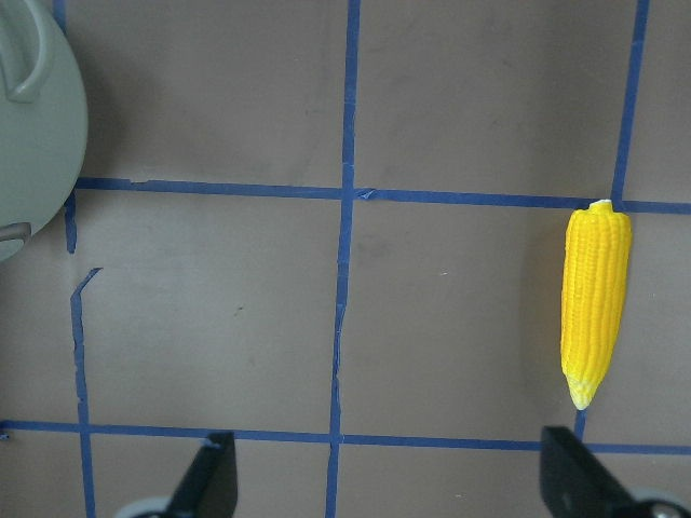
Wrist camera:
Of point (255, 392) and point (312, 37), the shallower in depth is point (312, 37).
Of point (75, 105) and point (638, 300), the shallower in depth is point (75, 105).
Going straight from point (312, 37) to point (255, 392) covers 0.325 m.
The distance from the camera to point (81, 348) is 0.470 m.
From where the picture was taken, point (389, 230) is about 0.447 m away.
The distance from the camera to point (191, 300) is 0.460 m.
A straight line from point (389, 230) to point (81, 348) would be 0.310 m long.
